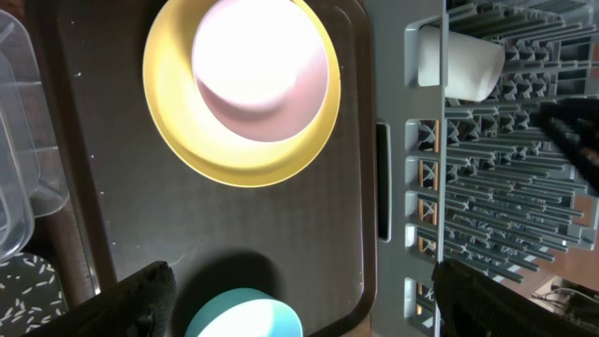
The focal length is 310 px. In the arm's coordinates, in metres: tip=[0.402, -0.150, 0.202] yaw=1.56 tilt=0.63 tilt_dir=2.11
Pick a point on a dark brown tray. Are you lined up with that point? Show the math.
Dark brown tray: at (279, 239)
Going straight down, the gripper lands at: (177, 178)
Gap right in the image ~ 0.101 m
Gap up in the image ~ -0.077 m
Image right, in the arm's axes = (cos(yaw), sin(yaw)) = (cos(1.56), sin(1.56)) = (0.011, 1.000)
Image up, in the arm's axes = (-sin(yaw), cos(yaw)) = (-1.000, 0.011)
Move = gap right * image right + gap up * image up = 0.101 * (0.011, 1.000) + (-0.077) * (-1.000, 0.011) = (0.078, 0.100) m
Goal = tip + move = (0.402, -0.150) + (0.078, 0.100) = (0.480, -0.050) m
Length of the move = sqrt(0.078**2 + 0.100**2) = 0.127 m
Lined up (within 0.02 m)? 0.127 >= 0.02, so no
